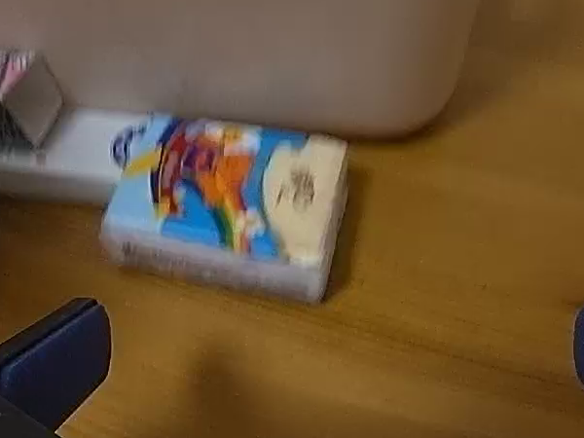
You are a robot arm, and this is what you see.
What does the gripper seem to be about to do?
pick up a small packet

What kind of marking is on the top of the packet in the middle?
a colourful cartoon-style picture

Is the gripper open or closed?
The gripper is open.

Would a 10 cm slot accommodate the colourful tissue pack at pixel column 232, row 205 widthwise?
yes

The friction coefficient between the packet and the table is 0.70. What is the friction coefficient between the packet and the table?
0.70

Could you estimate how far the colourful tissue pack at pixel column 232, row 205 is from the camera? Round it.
Depth: 20 cm.

